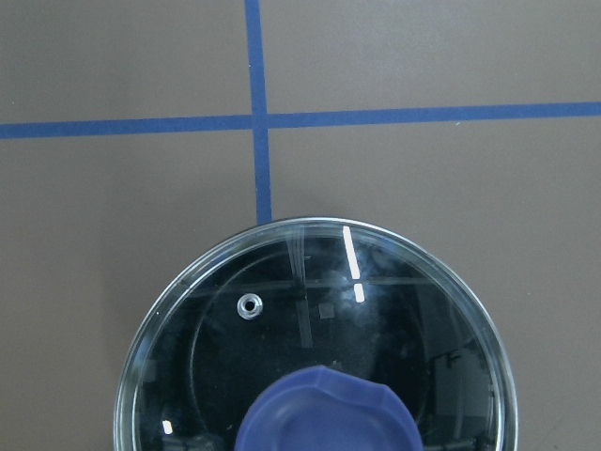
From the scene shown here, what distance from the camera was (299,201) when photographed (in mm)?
291

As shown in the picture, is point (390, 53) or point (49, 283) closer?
point (49, 283)

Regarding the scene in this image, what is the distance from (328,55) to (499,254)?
178 millimetres

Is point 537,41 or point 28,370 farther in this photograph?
point 537,41

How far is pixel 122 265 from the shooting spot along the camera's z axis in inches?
11.15

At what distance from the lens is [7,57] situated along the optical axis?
292 mm

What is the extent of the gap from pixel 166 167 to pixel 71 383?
5.92 inches

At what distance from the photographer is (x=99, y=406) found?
10.83 inches

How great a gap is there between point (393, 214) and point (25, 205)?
0.242 m

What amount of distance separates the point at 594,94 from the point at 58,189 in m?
0.373

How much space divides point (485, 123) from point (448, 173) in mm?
45

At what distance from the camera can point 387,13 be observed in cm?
30.5

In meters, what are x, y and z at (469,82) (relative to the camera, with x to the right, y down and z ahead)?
(0.117, -0.101, 0.303)

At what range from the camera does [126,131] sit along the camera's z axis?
11.46 inches

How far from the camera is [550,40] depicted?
0.308 m

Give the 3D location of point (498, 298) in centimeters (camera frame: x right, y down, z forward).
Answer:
(13.2, 4.7, 29.1)

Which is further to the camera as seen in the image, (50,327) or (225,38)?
(225,38)

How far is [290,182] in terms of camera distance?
292 mm

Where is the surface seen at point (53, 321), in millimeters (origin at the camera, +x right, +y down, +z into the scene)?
(-158, 61, 278)

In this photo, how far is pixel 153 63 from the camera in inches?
11.64
